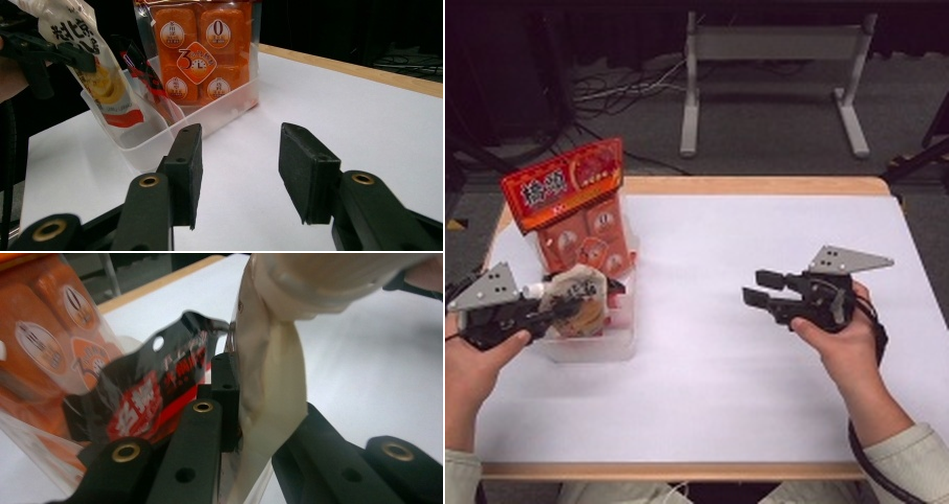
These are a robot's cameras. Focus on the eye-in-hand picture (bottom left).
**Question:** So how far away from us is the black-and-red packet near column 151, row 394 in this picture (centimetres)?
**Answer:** 13.3 cm

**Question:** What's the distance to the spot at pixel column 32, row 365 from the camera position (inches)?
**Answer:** 4.8 in

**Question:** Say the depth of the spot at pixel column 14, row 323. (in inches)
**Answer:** 4.8 in

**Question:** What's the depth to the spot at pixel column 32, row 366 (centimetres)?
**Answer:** 12.2 cm

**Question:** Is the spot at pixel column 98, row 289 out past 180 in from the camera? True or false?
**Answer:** false

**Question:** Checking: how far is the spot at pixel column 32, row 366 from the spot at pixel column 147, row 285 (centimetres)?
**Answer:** 46.5 cm

